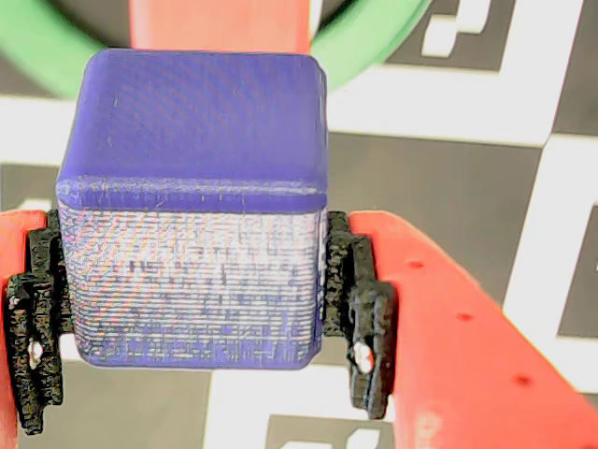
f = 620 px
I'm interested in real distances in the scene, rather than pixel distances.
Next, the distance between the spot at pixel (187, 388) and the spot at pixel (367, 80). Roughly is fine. approx. 77mm
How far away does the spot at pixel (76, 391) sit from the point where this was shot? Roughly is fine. approx. 133mm
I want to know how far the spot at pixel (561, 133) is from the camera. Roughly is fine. approx. 113mm
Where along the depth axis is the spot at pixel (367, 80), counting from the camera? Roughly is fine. approx. 107mm
